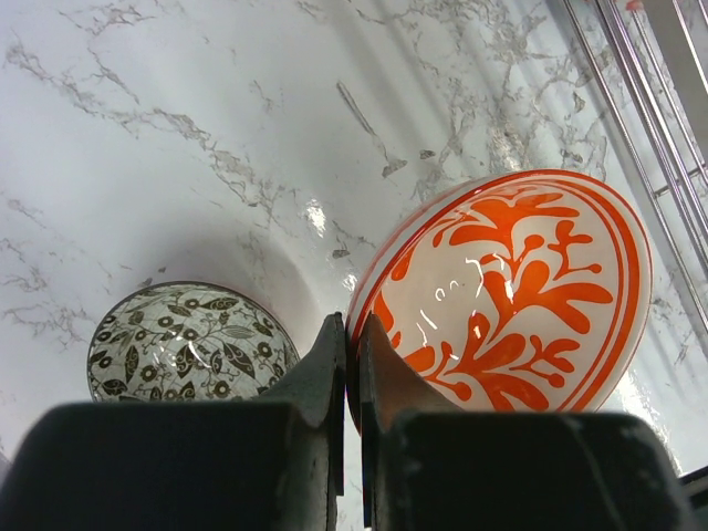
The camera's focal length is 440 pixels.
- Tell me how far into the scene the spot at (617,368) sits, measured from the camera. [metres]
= 0.162
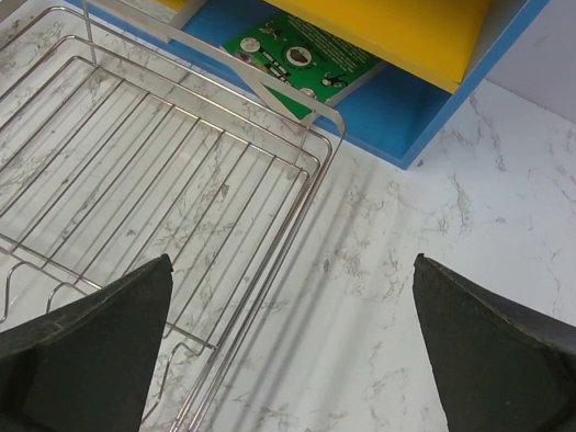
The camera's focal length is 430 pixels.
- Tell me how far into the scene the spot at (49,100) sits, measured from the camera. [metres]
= 0.452
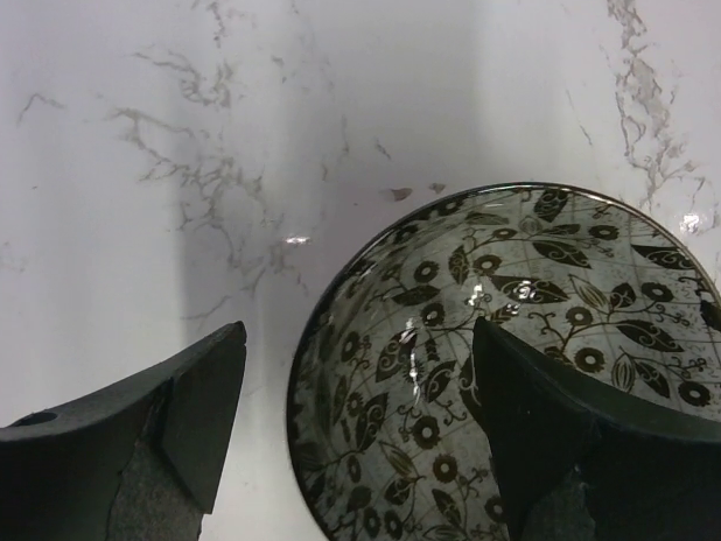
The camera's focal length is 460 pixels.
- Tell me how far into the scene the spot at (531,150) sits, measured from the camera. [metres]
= 0.162
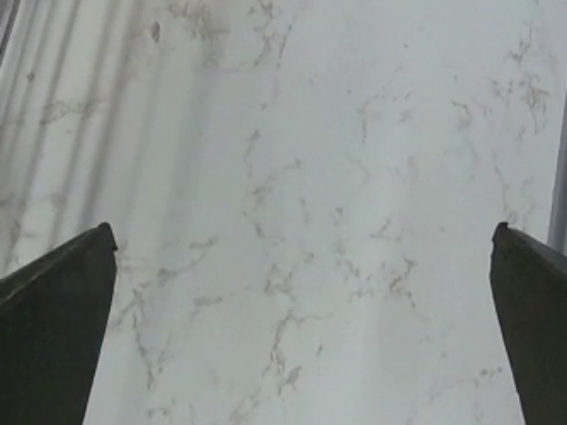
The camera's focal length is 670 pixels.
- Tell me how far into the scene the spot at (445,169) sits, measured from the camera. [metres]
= 0.427
